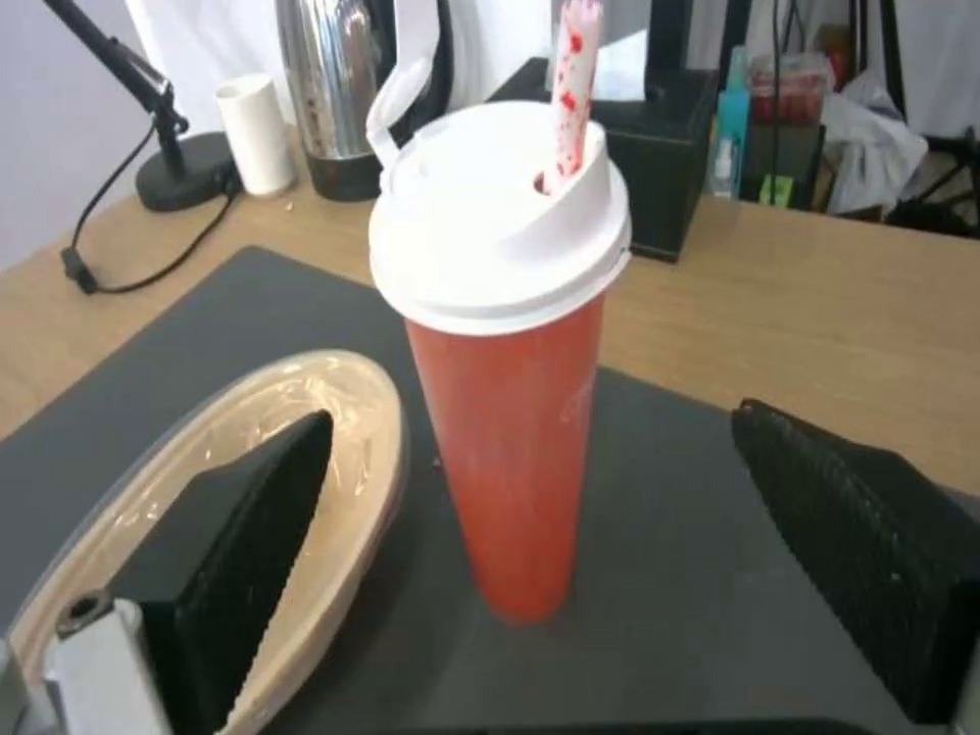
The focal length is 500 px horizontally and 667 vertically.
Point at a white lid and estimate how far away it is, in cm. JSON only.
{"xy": [478, 253], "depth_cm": 14.6}
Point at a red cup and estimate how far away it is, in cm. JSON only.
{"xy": [508, 396], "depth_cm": 17.0}
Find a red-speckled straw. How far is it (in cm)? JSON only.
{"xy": [577, 44], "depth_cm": 12.7}
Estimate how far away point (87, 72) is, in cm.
86.7
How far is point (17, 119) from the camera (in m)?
0.823
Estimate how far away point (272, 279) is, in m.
0.511
